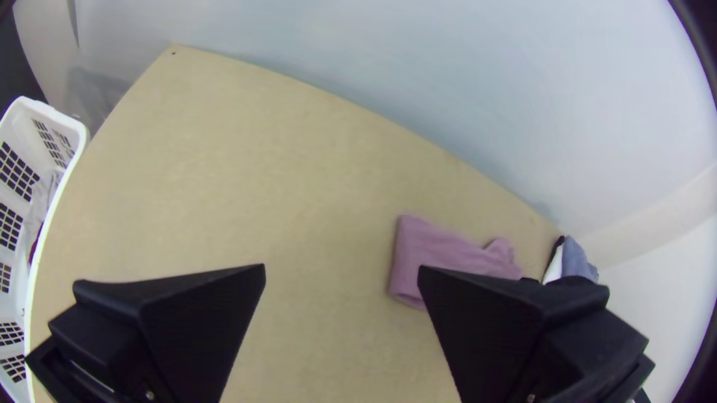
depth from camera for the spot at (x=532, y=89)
Approximately 319 millimeters
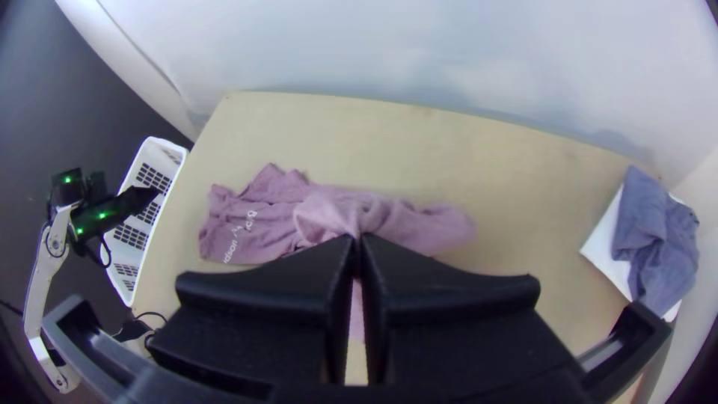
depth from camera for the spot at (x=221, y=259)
Approximately 442 millimeters
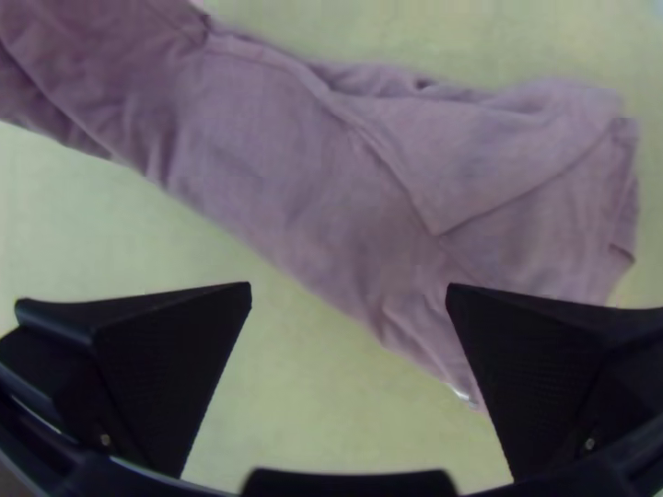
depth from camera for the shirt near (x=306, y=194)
Approximately 170 millimeters
